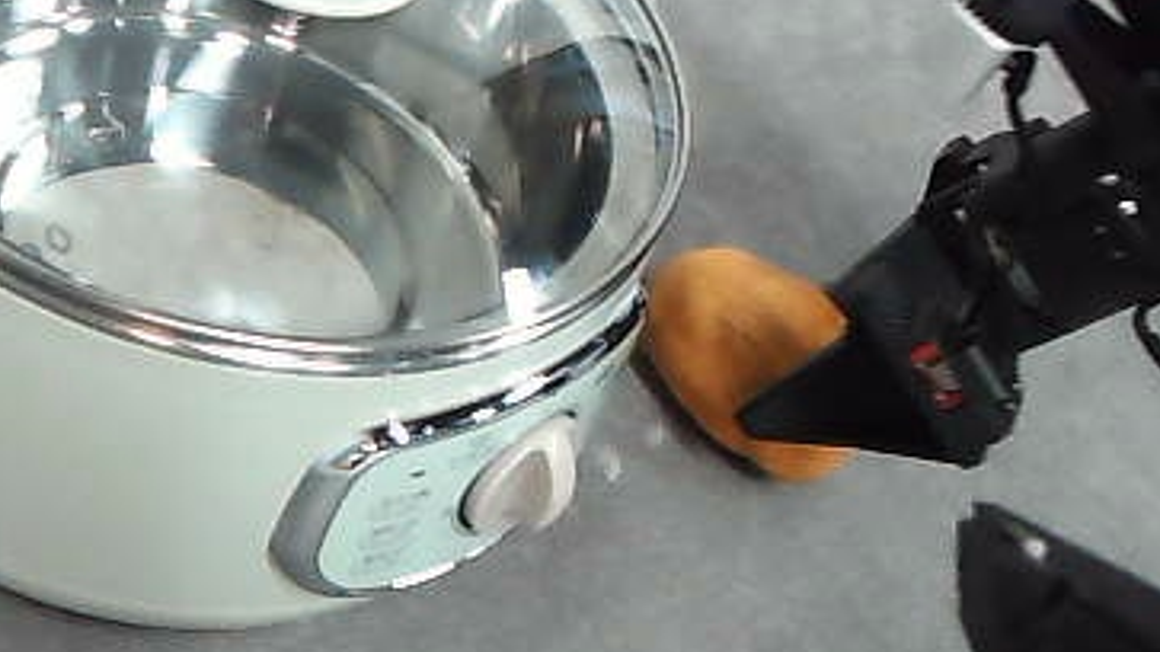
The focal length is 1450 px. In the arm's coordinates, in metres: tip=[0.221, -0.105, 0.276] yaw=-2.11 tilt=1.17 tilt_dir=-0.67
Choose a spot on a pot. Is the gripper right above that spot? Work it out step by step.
Pot: at (180, 183)
Going straight down, the gripper lands: below the image
Gap right in the image ≈ -0.033 m
Gap up in the image ≈ 0.299 m
Image right, in the arm's axes = (cos(yaw), sin(yaw)) = (cos(-2.11), sin(-2.11)) = (-0.513, -0.858)
Image up, in the arm's axes = (-sin(yaw), cos(yaw)) = (0.858, -0.513)
Move = gap right * image right + gap up * image up = -0.033 * (-0.513, -0.858) + 0.299 * (0.858, -0.513) = (0.273, -0.125) m
New position = tip + move = (0.221, -0.105) + (0.273, -0.125) = (0.494, -0.230) m
Length of the move = sqrt(0.273^2 + (-0.125)^2) = 0.300 m
Lined up (within 0.02 m)? 0.300 >= 0.02, so no
